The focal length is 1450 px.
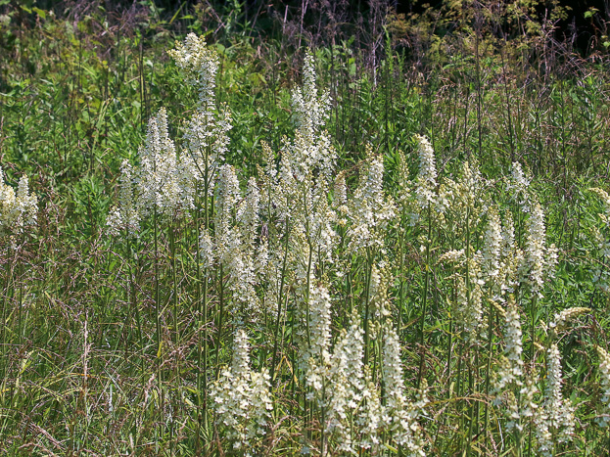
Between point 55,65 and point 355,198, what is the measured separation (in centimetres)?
1030

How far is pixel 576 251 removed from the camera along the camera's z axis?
8.61 metres

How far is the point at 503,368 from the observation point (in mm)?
4501

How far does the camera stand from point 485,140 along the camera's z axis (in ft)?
38.7

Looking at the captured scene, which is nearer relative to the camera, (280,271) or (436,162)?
(280,271)

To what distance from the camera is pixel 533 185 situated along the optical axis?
10.0 metres

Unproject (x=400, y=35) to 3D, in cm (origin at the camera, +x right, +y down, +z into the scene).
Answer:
(118, -237, 1777)

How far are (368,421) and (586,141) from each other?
284 inches

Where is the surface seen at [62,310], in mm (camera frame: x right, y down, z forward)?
(-1286, 436, 7659)

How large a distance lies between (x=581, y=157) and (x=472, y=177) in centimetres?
321

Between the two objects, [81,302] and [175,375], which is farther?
[81,302]

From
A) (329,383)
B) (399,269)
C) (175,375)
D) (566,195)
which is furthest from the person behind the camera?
(566,195)

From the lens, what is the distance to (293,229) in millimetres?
6078

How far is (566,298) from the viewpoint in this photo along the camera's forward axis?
7698 mm

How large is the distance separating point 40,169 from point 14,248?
213cm

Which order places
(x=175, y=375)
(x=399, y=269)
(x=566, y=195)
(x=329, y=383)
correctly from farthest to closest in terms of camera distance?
1. (x=566, y=195)
2. (x=399, y=269)
3. (x=175, y=375)
4. (x=329, y=383)

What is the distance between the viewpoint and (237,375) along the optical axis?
4792 millimetres

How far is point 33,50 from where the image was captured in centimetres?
1746

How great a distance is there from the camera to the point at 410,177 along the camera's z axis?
10928 millimetres

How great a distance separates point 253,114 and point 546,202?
3.29 m

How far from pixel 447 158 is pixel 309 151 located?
11.3 ft

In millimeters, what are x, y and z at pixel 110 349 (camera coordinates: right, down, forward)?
(-1027, 640, 7626)

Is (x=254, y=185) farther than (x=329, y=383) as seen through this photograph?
Yes
